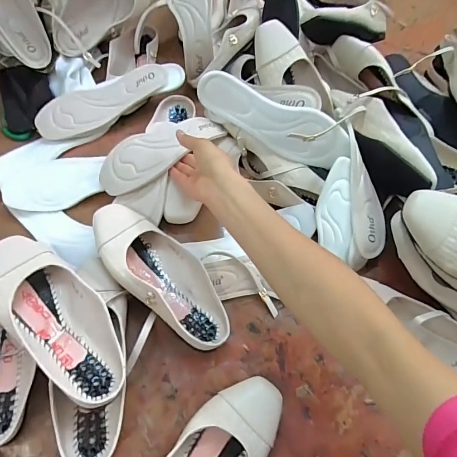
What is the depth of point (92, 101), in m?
0.568
